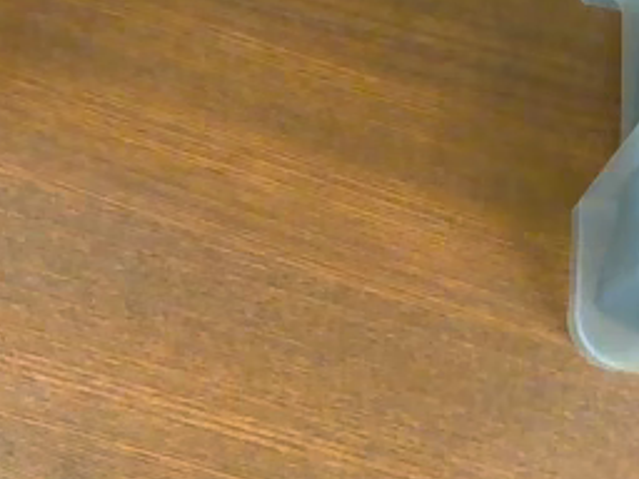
(1) Tell me how far it is between the spot at pixel [473, 163] and the spot at pixel [71, 387]. Report lengths in mm.
Solution: 189 mm or so.
(2) Guess how far the spot at pixel [473, 163] is from the lens. Report lengths in mm.
Solution: About 352 mm from the camera.
(3) Between the spot at pixel [567, 315] and the spot at pixel [138, 43], what's the distance, in mm?
Solution: Roughly 216 mm in a straight line.
(4) Determine the distance from the spot at pixel [592, 205] to the spot at pixel [512, 103]. Report lengths in mm.
Solution: My estimate is 61 mm.
